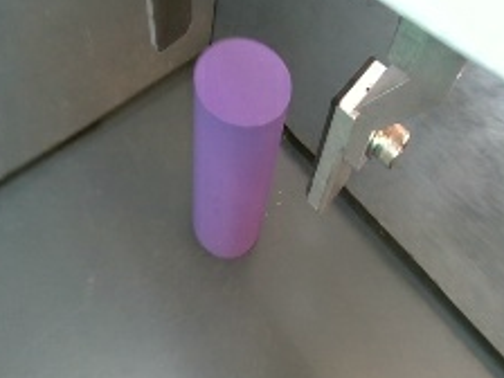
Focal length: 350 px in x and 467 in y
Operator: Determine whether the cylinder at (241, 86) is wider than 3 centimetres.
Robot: Yes
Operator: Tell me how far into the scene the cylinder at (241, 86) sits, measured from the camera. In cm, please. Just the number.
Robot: 17.7
